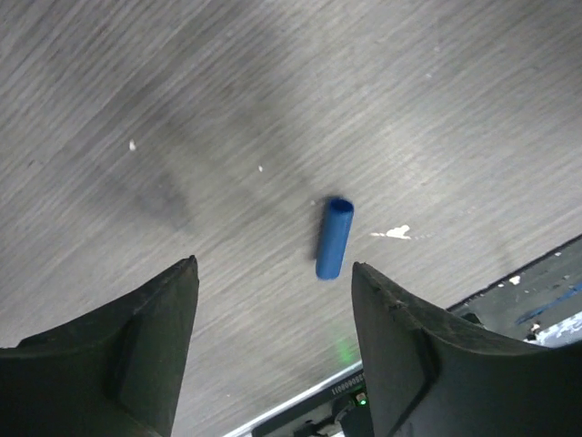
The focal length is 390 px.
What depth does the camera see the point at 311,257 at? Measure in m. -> 0.190 m
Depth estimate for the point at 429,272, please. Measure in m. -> 0.227 m
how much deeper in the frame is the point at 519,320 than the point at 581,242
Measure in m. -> 0.051 m
